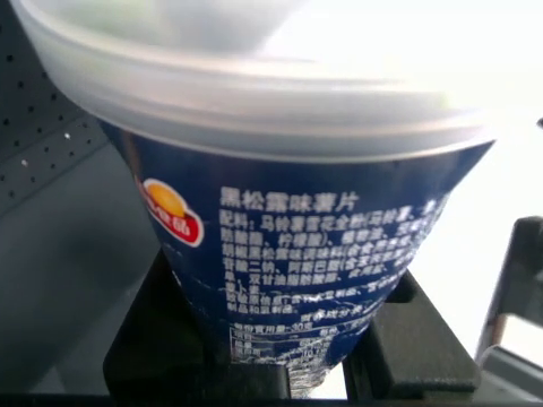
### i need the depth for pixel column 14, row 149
31.1 centimetres

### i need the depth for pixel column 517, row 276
51.6 centimetres

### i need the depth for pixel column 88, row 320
29.7 centimetres

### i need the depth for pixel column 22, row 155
32.1 centimetres

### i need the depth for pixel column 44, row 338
28.0 centimetres

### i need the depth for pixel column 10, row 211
33.8 centimetres

